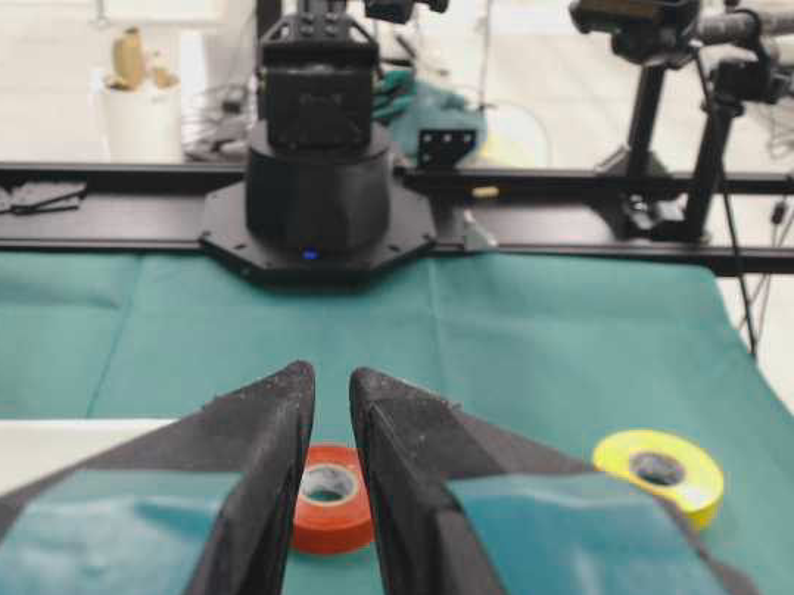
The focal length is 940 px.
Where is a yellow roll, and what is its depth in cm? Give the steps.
Position in the image: (657, 463)
Endpoints: (612, 435), (720, 501)
Size in the image = √((720 - 612)² + (501 - 435)²) = 127 px
Actual size ≈ 7.5 cm
Depth = focal length × actual size / size in the image = 940 × 7.5 / 127 = 55.5 cm
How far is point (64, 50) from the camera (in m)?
3.465
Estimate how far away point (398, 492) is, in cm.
11.6
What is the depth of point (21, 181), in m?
0.929
